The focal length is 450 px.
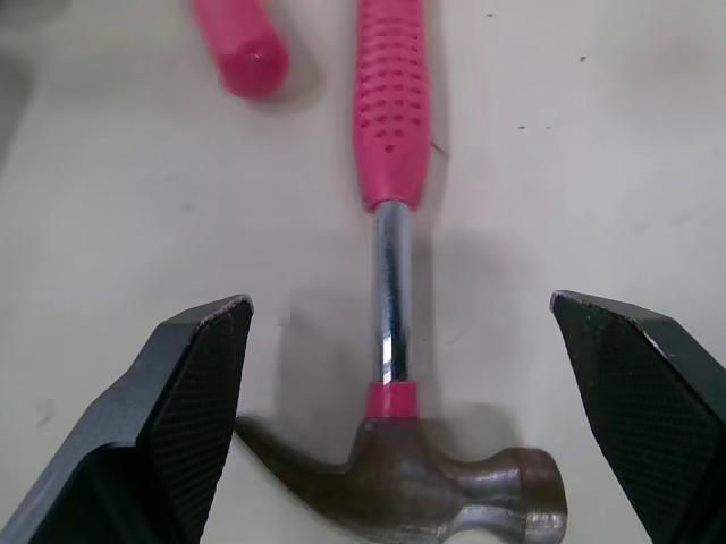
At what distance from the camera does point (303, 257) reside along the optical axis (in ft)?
0.371

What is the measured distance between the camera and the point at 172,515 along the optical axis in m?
0.062

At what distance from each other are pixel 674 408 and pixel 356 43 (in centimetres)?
12.3

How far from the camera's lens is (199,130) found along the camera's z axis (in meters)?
0.122

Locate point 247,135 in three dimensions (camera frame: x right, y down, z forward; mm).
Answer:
(-32, -39, 122)

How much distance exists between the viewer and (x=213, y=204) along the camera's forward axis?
0.117m

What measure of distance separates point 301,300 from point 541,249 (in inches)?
2.55

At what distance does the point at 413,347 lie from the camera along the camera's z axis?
0.354 feet

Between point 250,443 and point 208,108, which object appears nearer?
point 250,443

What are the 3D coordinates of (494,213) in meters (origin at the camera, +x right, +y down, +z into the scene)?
(0.035, -0.017, 0.120)

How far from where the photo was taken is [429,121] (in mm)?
120

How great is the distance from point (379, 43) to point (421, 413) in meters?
0.101

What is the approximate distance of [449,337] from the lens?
10.9 centimetres

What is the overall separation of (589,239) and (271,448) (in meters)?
0.097

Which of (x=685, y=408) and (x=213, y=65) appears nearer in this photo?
(x=685, y=408)

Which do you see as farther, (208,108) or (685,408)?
(208,108)

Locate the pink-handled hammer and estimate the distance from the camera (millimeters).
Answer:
(393, 125), 115 millimeters

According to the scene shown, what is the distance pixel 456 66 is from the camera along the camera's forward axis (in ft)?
0.442
